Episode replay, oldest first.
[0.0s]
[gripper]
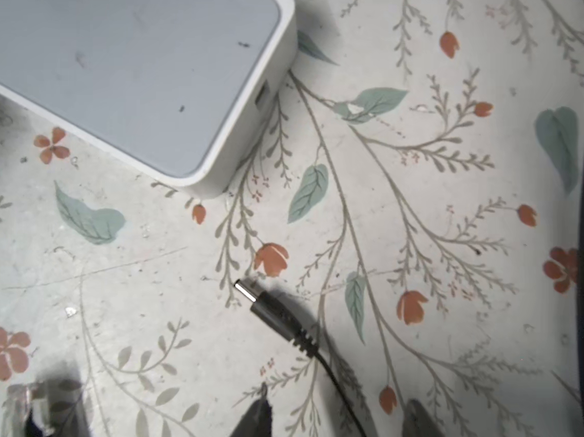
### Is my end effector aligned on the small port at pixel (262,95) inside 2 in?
no

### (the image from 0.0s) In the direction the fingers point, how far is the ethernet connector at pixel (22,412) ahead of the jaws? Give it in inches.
approximately 0.4 in

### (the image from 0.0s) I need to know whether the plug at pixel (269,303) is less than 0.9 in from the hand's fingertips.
no

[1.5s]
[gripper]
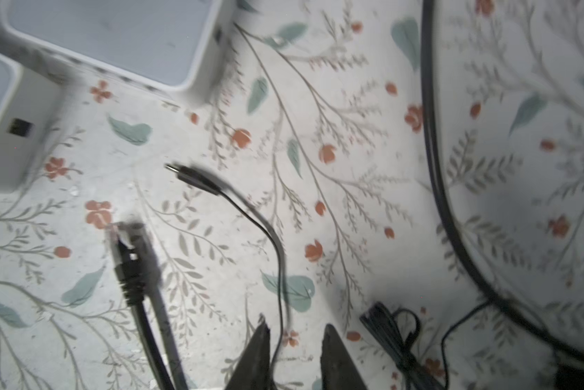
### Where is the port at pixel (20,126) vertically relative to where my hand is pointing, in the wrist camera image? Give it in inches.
up 2.6 in

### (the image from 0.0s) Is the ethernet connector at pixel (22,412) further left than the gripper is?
yes

